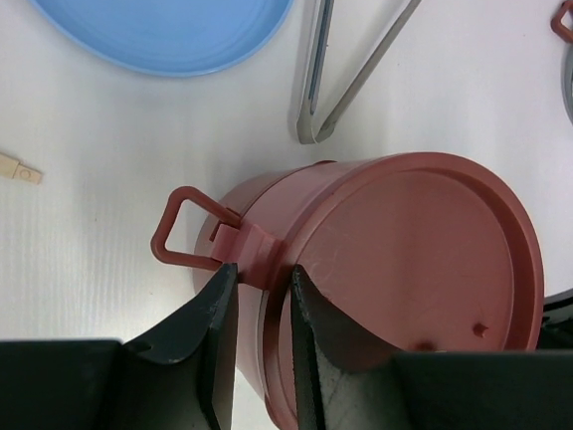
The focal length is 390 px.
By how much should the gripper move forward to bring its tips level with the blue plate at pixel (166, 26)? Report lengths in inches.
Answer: 7.8 inches.
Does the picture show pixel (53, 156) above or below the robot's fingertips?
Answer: Above.
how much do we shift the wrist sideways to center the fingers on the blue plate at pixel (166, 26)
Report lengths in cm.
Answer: 6.8 centimetres to the left.
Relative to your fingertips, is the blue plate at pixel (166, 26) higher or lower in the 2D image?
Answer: Higher.
